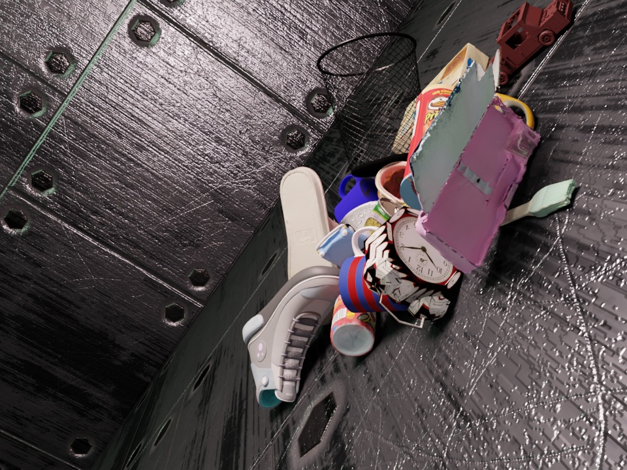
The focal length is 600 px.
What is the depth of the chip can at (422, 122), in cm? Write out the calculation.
Opposite edges: (439, 83), (406, 204)
Physical size across the view ≈ 19.5 cm
Size in the image = √((439 - 406)² + (204 - 83)²) = 125 px
Depth = focal length · physical size / size in the image = 600 · 19.5 / 125 = 93.6 cm
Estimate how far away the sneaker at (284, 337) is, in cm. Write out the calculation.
Opposite edges: (321, 265), (263, 407)
Physical size across the view ≈ 24.3 cm
Size in the image = √((321 - 263)² + (407 - 265)²) = 153 px
Depth = focal length · physical size / size in the image = 600 · 24.3 / 153 = 95.3 cm
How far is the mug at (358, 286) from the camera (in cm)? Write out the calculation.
Opposite edges: (350, 256), (396, 311)
Physical size across the view ≈ 9.3 cm
Size in the image = √((396 - 350)² + (311 - 256)²) = 72 px
Depth = focal length · physical size / size in the image = 600 · 9.3 / 72 = 77.5 cm
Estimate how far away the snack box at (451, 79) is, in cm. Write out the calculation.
Opposite edges: (483, 52), (391, 149)
Physical size across the view ≈ 26.1 cm
Size in the image = √((483 - 391)² + (149 - 52)²) = 134 px
Depth = focal length · physical size / size in the image = 600 · 26.1 / 134 = 116.9 cm
